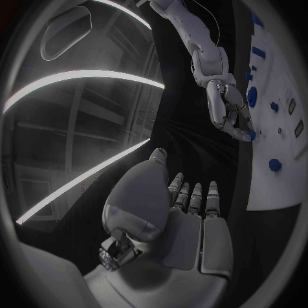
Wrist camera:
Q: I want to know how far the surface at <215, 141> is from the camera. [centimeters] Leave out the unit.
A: 84.8
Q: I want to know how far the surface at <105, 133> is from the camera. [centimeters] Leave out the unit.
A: 247.5
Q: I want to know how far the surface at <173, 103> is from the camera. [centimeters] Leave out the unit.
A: 132.4
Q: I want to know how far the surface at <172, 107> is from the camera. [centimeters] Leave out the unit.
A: 133.6
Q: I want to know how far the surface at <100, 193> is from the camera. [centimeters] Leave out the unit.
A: 75.9
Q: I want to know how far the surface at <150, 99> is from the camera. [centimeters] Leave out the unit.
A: 336.5
